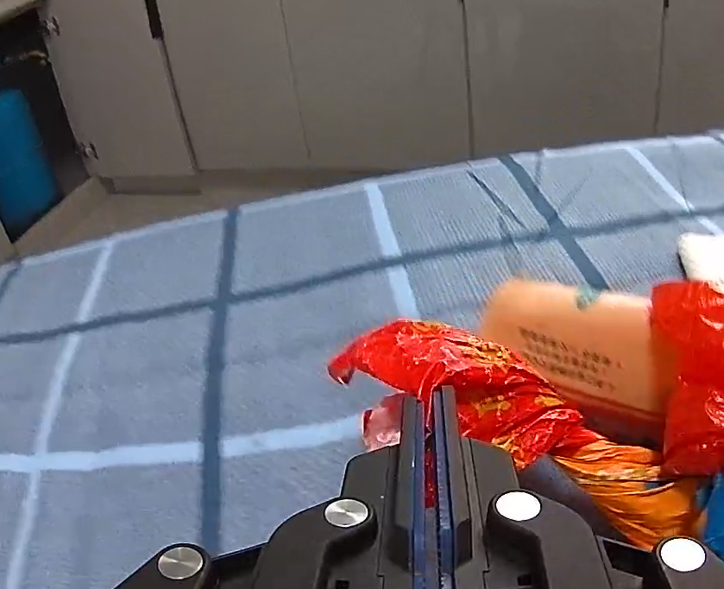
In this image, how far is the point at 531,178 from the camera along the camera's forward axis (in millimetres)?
361

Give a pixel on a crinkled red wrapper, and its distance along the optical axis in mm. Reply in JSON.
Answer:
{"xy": [469, 372], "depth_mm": 132}

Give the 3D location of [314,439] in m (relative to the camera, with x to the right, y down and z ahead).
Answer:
(-0.022, 0.064, 0.230)

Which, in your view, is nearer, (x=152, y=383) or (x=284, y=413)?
(x=284, y=413)

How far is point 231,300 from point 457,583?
10.63 inches

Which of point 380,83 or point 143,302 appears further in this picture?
point 380,83

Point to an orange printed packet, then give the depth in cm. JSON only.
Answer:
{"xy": [564, 338], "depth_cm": 18.5}

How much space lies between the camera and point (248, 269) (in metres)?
0.337

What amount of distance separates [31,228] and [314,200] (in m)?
1.530

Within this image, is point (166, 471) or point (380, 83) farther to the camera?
point (380, 83)

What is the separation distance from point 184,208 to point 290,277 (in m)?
1.357

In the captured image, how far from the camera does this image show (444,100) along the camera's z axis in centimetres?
115.6

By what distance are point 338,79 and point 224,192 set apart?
54.2 centimetres

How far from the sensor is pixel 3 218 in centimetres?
143.3

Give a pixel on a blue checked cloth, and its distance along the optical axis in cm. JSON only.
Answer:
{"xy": [98, 364], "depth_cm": 29.1}

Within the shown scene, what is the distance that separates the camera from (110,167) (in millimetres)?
1631

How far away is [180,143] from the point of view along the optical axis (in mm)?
1475

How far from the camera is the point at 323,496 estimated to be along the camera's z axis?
20.7cm

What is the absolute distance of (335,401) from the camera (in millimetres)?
245

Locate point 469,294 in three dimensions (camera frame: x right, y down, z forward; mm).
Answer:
(57, 0, 281)
